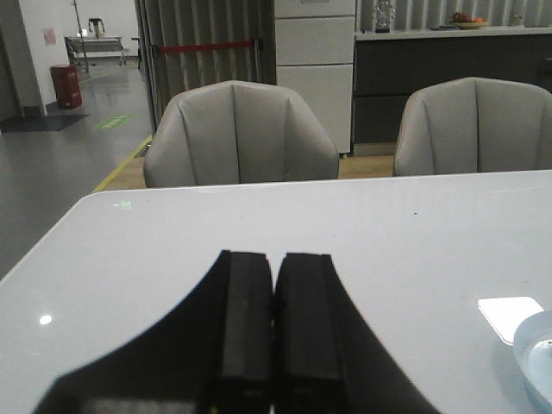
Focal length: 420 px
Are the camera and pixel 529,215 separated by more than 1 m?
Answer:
No
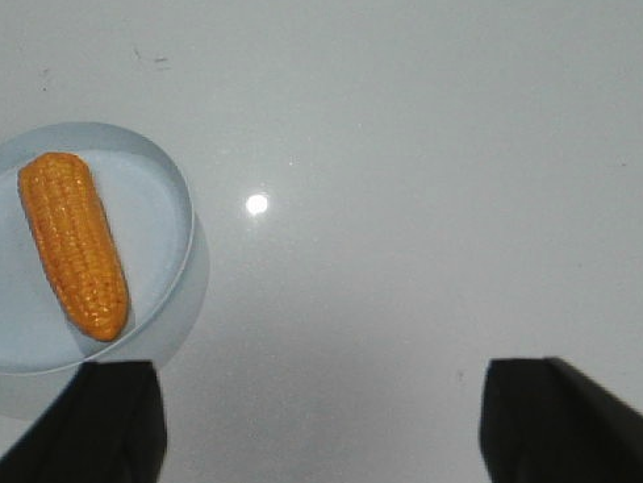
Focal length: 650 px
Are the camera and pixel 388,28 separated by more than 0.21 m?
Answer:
Yes
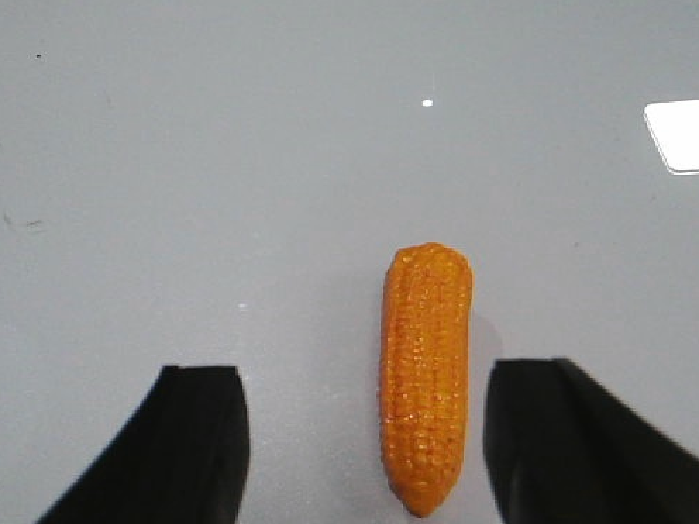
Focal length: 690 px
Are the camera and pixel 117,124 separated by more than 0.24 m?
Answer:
Yes
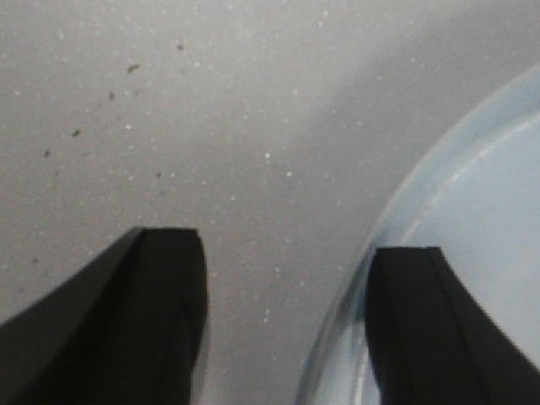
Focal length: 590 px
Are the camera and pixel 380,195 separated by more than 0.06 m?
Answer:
Yes
